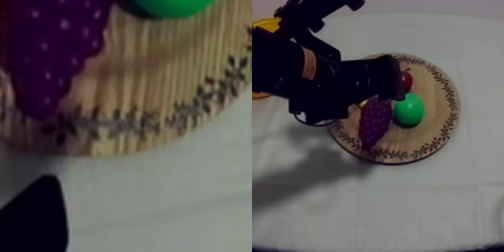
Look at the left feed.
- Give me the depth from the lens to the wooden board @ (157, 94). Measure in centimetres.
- about 33.0 cm
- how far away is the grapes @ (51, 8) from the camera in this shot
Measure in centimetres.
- about 25.8 cm
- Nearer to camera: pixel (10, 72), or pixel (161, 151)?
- pixel (10, 72)
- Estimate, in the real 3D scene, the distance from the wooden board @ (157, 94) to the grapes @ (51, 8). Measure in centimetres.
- about 10.6 cm
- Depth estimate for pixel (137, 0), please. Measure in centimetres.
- about 29.2 cm
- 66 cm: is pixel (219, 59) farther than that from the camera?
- nope
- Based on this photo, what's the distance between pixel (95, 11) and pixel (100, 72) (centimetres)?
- about 5.9 cm
